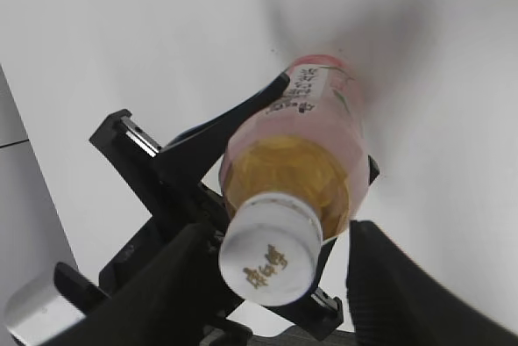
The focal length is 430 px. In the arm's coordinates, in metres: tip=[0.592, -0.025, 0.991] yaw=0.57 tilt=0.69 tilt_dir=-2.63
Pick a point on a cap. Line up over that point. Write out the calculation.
Cap: pixel (269, 249)
Going straight down, the gripper lands at: (307, 234)
Offset right in the picture ≈ -0.009 m
Offset up in the picture ≈ -0.004 m
Picture right, in the arm's axes = (cos(yaw), sin(yaw)) = (cos(0.57), sin(0.57)) = (0.842, 0.540)
Picture up, in the arm's axes = (-sin(yaw), cos(yaw)) = (-0.540, 0.842)
Move = offset right × picture right + offset up × picture up = -0.009 × (0.842, 0.540) + (-0.004) × (-0.540, 0.842) = (-0.005, -0.008) m
Goal = tip + move = (0.592, -0.025) + (-0.005, -0.008) = (0.587, -0.033) m
Distance to move = √((-0.005)² + (-0.008)²) = 0.009 m
Lined up before the move (within 0.02 m)? 0.009 < 0.02, so yes
